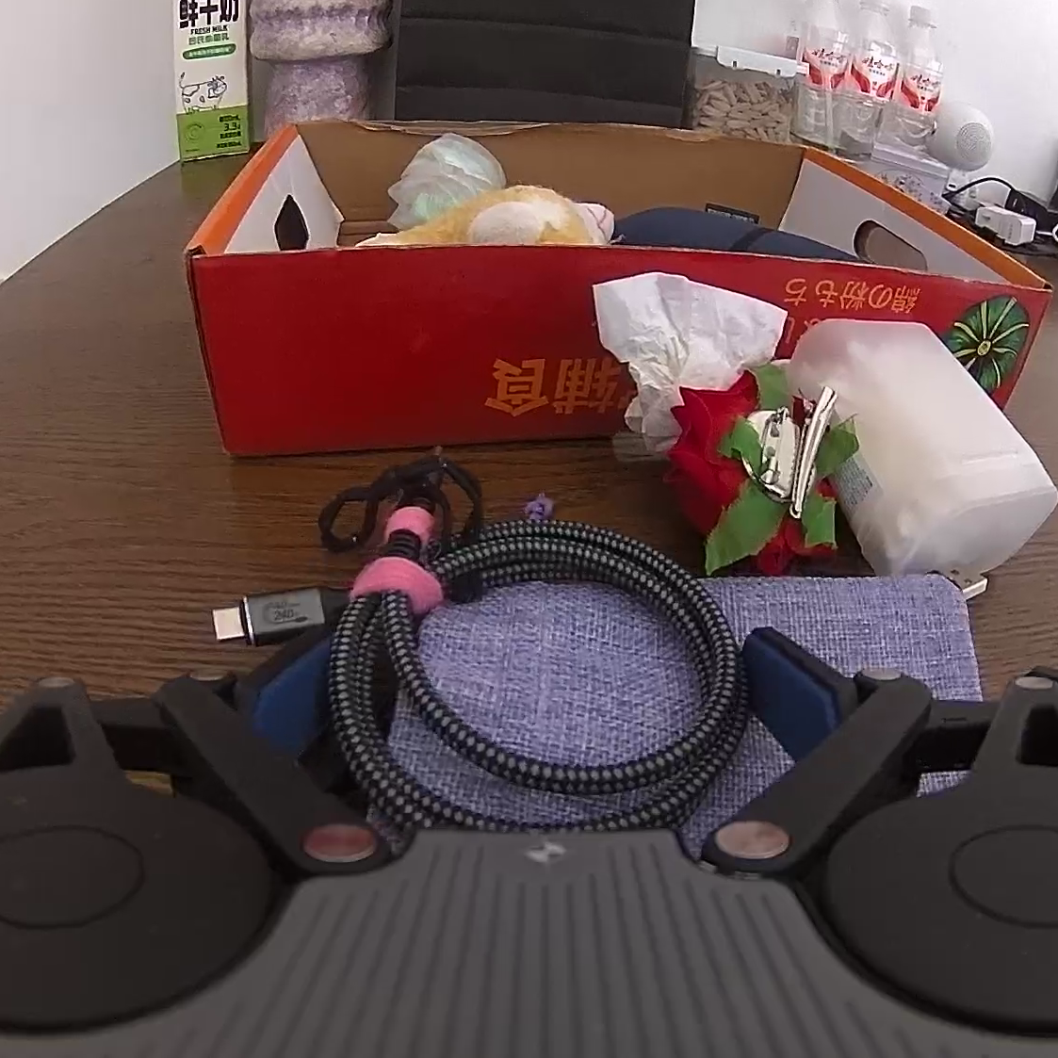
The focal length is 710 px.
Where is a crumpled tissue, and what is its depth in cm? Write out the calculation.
Location: (675, 342)
Edge pixels: (627, 278), (724, 389)
Apparent span = sqrt((724 - 627)^2 + (389 - 278)^2) = 147 px
Real span ≈ 4.3 cm
Depth = focal length * real span / apparent span = 710 * 4.3 / 147 = 20.8 cm
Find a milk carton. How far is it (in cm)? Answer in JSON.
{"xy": [212, 58], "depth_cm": 52.2}
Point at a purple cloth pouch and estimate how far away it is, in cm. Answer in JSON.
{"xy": [854, 635], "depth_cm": 15.9}
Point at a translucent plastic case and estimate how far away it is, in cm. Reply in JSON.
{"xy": [931, 447], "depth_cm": 17.9}
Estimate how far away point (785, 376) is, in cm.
20.4
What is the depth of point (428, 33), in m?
0.518
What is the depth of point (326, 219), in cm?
35.1
